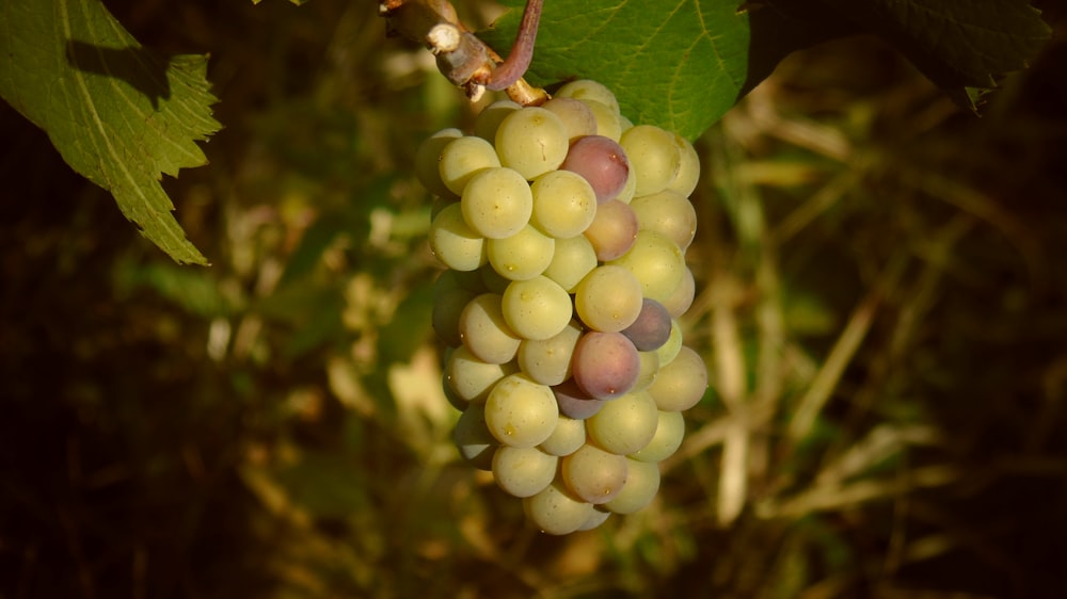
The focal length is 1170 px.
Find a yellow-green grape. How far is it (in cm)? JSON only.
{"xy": [531, 142], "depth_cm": 23.1}
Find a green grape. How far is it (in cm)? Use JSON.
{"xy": [654, 264], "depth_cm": 24.3}
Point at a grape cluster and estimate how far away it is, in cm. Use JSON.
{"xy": [563, 301], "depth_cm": 23.8}
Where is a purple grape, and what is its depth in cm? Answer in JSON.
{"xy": [605, 365], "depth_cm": 23.3}
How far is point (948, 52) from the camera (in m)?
0.25
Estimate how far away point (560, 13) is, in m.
0.26
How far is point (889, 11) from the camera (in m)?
0.25
